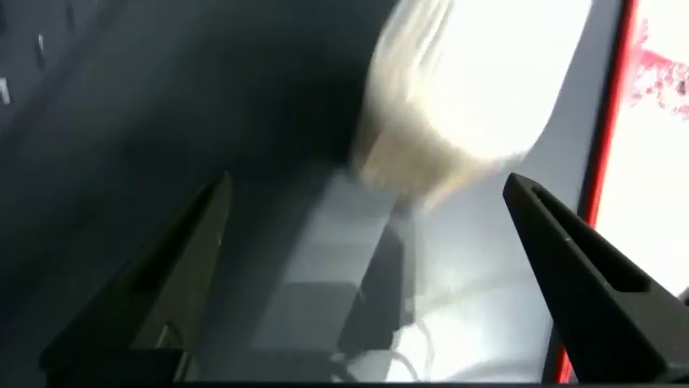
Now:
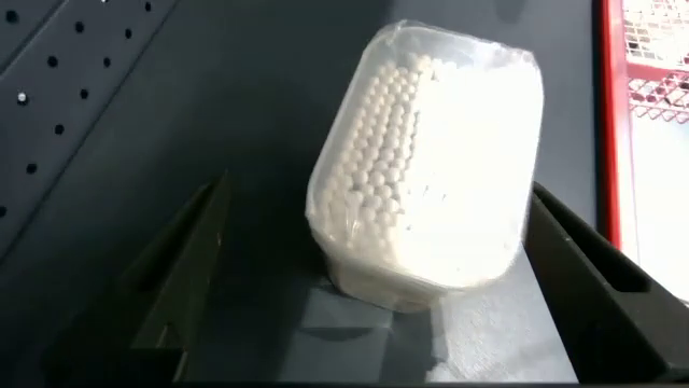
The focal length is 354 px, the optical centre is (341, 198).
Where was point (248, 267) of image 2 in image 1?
[273, 146]
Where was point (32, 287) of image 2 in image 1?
[62, 132]
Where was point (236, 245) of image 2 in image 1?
[263, 124]
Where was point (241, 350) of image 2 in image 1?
[261, 216]
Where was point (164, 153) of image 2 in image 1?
[196, 27]
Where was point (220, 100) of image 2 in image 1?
out of view
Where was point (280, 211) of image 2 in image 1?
[308, 101]
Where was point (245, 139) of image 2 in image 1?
[280, 27]
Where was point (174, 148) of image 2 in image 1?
[207, 24]
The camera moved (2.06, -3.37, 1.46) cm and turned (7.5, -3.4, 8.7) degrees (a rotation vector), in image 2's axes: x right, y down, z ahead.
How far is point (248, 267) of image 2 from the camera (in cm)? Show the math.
Match in image 1: (273, 146)
Lens distortion: small
Corrected for the turn = (273, 146) rotated by (-7.5, 3.4, -8.7) degrees = (292, 202)
Shift in y = 202 - 267 = -65 px
Pixels from centre = 202 - 198 = 4 px
Depth = (focal length · move down - pixels from centre · move ahead) / shift = (354 · (-3.37) - 4 · 1.46) / (-65) = (-1192.98 - 5.84) / (-65) = -1198.82 / (-65) = 18.4 cm
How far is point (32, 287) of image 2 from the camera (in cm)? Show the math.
Match in image 1: (62, 132)
Lens distortion: small
Corrected for the turn = (62, 132) rotated by (-7.5, 3.4, -8.7) degrees = (94, 220)
Shift in y = 220 - 287 = -67 px
Pixels from centre = 220 - 198 = 22 px
Depth = (focal length · move down - pixels from centre · move ahead) / shift = (354 · (-3.37) - 22 · 1.46) / (-67) = (-1192.98 - 32.12) / (-67) = -1225.1 / (-67) = 18.3 cm
